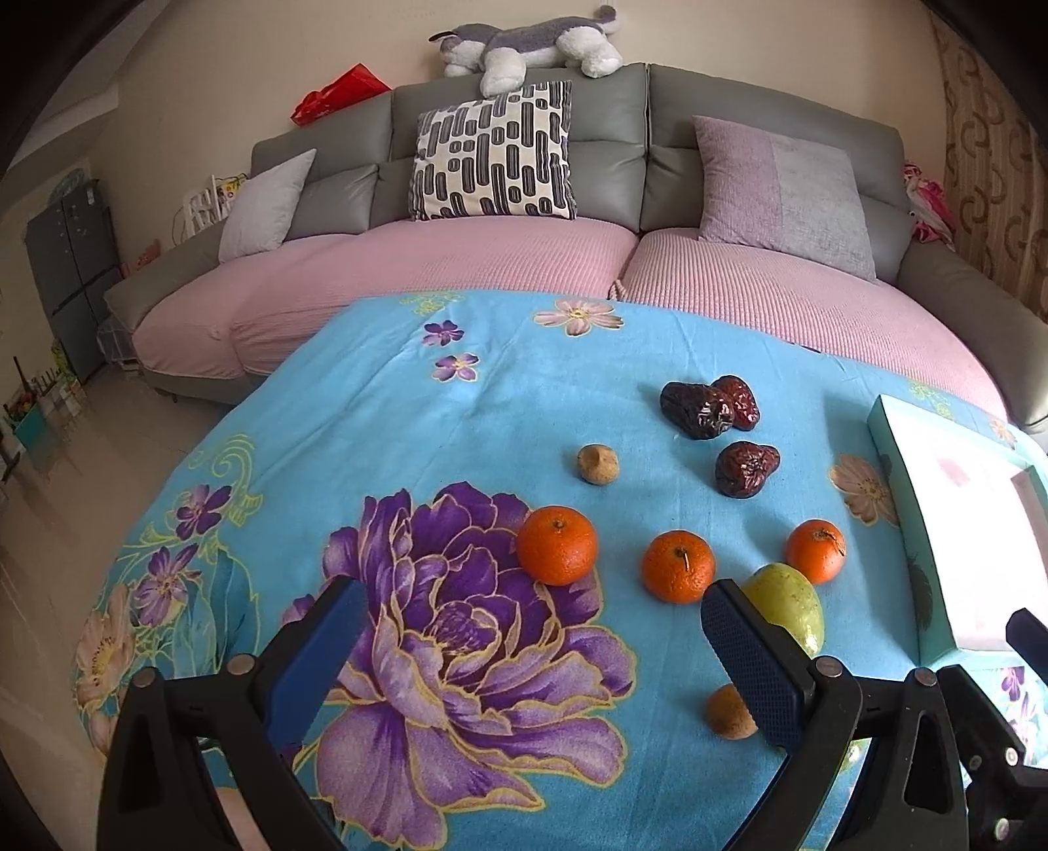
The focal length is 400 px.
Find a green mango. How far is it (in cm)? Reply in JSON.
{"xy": [780, 592], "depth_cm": 14.7}
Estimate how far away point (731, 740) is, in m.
0.127
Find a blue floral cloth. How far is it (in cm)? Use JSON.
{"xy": [492, 710], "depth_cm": 14.6}
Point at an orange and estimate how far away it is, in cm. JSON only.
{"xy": [555, 539], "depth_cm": 17.8}
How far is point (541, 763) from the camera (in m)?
0.129
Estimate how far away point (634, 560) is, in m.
0.197
